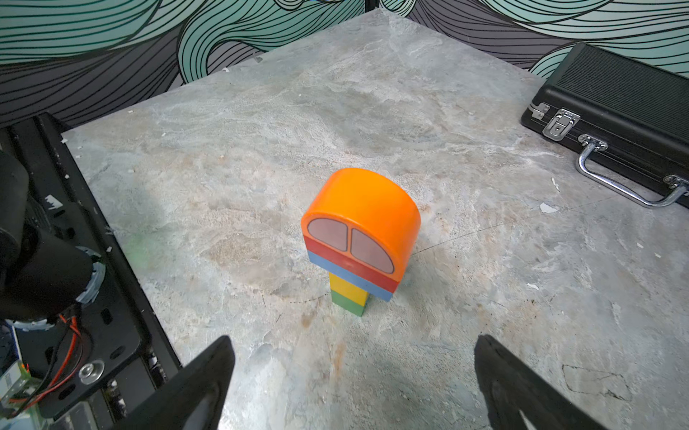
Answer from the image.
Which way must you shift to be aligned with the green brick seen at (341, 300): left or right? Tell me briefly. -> Left, I think.
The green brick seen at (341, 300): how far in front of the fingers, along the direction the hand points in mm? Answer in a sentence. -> I'd say 104 millimetres.
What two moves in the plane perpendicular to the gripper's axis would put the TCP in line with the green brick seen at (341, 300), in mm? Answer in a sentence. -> Move the gripper 10 millimetres to the left and 81 millimetres down.
